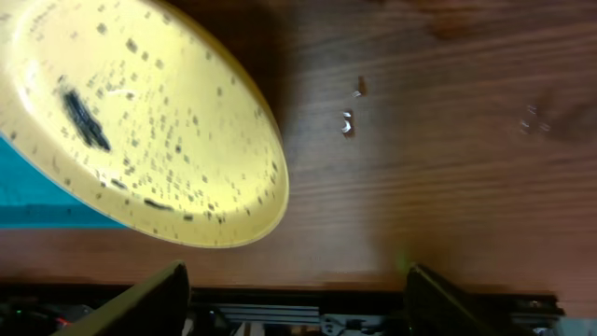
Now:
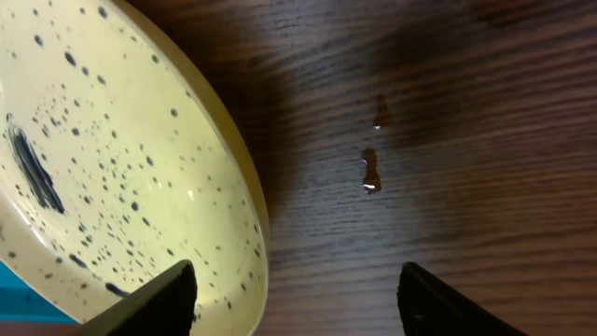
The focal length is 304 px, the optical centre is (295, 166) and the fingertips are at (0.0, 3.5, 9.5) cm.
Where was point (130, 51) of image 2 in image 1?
[187, 48]
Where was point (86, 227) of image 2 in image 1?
[129, 162]
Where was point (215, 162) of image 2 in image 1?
[248, 123]
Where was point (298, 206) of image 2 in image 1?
[295, 146]
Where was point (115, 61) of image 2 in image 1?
[173, 53]
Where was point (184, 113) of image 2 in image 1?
[228, 92]
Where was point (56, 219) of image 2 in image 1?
[101, 156]
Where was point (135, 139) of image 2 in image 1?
[184, 105]
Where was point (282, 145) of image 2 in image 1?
[287, 104]
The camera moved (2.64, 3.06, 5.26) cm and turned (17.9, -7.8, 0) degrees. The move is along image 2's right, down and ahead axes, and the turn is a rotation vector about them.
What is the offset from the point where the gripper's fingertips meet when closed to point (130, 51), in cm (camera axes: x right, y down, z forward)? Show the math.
Match in image 1: (187, 48)
Lens distortion: small
With the camera's turn undone = (187, 48) rotated by (-17.9, 7.8, 0) degrees = (237, 151)
Disparity in x = 237 - 130 = 107 px
Pixels from centre = 237 - 295 = -58 px
Depth = (focal length · move right - pixels from centre · move ahead) / disparity = (304 · 2.64 - (-58) · 5.26) / 107 = (802.56 - (-305.08)) / 107 = 1107.64 / 107 = 10.4 cm
Right of the camera = (x - centre x) · depth / focal length = (130 - 295) · 10.4 / 304 = -5.6 cm
Down from the camera = (y - centre y) · depth / focal length = (51 - 166) · 10.4 / 304 = -3.9 cm
From the fingertips = (right, down, depth) - fingertips = (-5.6, -3.9, 10.4) - (0.0, 3.5, 9.5) = (-5.6, -7.4, 0.9) cm
Between the fingers? no
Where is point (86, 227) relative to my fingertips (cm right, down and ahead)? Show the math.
Match in image 1: (129, 162)
Lens distortion: small
With the camera's turn undone = (129, 162) rotated by (-17.9, 7.8, 0) degrees = (174, 257)
Disparity in x = 174 - 86 = 88 px
Pixels from centre = 174 - 295 = -121 px
Depth = (focal length · move right - pixels from centre · move ahead) / disparity = (304 · 2.64 - (-121) · 5.26) / 88 = (802.56 - (-636.46)) / 88 = 1439.02 / 88 = 16.4 cm
Right of the camera ≈ -11.5 cm
Down from the camera ≈ 3.3 cm
From the fingertips = (right, down, depth) - fingertips = (-11.5, 3.3, 16.4) - (0.0, 3.5, 9.5) = (-11.5, -0.2, 6.9) cm
Between the fingers? no
